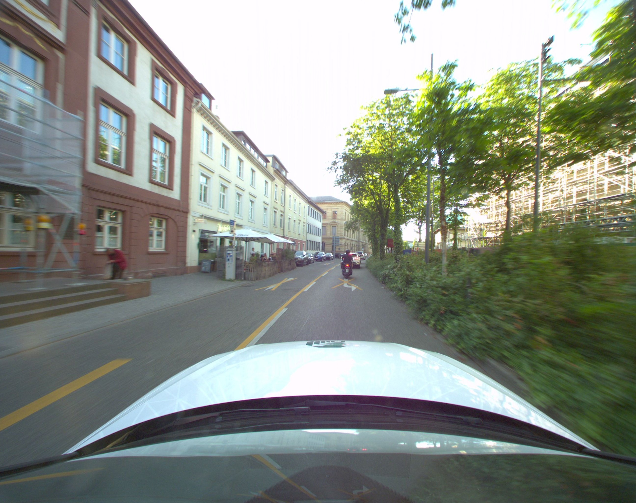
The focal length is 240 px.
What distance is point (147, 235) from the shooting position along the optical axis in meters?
11.2

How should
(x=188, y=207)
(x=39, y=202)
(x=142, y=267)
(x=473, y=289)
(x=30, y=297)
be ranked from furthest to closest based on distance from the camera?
(x=188, y=207) → (x=142, y=267) → (x=39, y=202) → (x=30, y=297) → (x=473, y=289)

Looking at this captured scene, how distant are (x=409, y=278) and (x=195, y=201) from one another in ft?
43.3

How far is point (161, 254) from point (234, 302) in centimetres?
735

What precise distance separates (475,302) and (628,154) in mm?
2752

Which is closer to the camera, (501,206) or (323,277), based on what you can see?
(323,277)

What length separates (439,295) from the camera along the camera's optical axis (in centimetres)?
496

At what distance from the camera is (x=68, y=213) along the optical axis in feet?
21.2

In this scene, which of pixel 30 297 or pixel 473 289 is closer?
pixel 473 289

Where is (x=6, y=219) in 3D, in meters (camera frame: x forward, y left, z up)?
(7.04, 9.33, 0.90)

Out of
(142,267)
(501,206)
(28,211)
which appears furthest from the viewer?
(501,206)

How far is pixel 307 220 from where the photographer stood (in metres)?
46.9

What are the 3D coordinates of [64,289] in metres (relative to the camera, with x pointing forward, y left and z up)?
(5.98, 6.48, -0.97)

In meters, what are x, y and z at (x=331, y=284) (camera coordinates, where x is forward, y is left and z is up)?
(11.22, -0.44, -1.60)

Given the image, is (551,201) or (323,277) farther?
(551,201)

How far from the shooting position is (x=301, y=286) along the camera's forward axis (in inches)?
426

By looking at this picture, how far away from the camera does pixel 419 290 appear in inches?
230

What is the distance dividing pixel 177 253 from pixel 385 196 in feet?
46.5

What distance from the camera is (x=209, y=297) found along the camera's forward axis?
332 inches

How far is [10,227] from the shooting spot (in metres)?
6.59

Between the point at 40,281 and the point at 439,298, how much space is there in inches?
424

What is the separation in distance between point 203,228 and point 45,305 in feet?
34.9

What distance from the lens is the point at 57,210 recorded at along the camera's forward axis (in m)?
7.34
